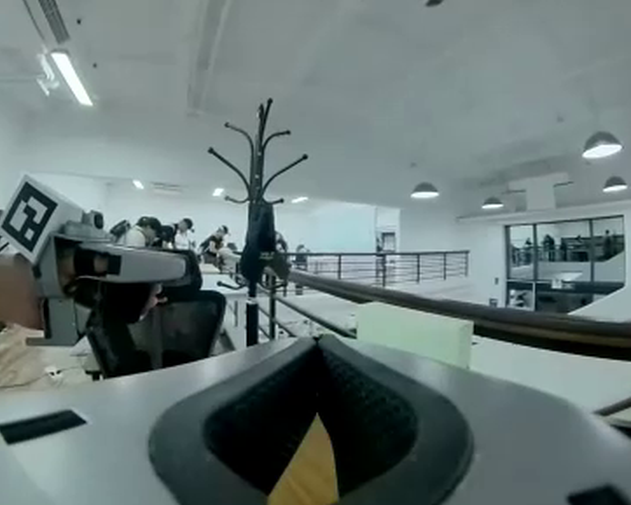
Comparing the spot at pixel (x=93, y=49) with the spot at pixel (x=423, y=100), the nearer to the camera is the spot at pixel (x=93, y=49).
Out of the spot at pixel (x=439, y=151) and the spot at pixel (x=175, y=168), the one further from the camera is the spot at pixel (x=439, y=151).
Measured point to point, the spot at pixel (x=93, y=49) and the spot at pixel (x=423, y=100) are 4.84m apart.
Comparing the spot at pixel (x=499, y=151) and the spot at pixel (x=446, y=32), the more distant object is the spot at pixel (x=499, y=151).
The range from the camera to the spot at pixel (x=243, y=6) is 1.96m.
